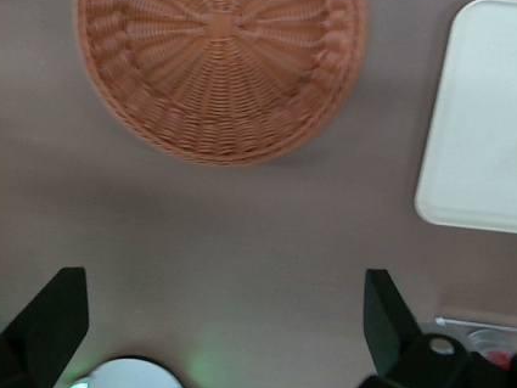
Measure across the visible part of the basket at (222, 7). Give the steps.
True size ≈ 28.8 cm
Edge pixels: (77, 16), (365, 16)
Size in pixels = 365 - 77 = 288 px
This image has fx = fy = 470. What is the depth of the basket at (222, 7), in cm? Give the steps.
Distance from the camera = focal length * true size / size in pixels = 470 * 28.8 / 288 = 47.0 cm
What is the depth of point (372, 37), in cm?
51.4
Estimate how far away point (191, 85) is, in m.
0.534
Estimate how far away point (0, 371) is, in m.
0.096
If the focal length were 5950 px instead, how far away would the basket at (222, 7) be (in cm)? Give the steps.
Distance from the camera = focal length * true size / size in pixels = 5950 * 28.8 / 288 = 595.0 cm
